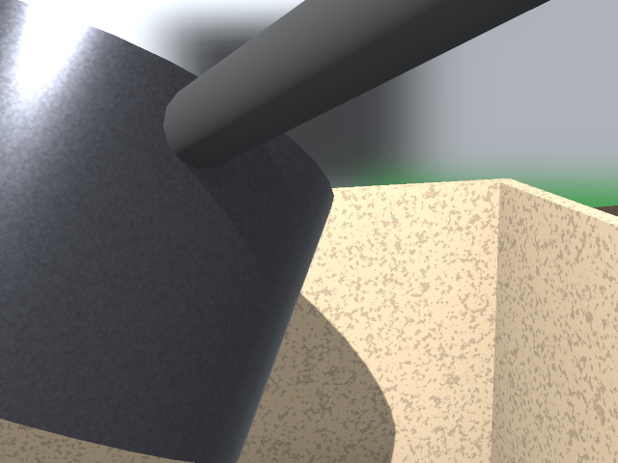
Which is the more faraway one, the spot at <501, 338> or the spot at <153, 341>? The spot at <501, 338>
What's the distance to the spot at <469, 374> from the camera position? 38.0 cm
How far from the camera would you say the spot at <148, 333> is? 17.4 cm
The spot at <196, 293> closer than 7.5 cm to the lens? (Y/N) N
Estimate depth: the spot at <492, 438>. 38.9 cm
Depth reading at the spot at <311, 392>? 36.9 cm
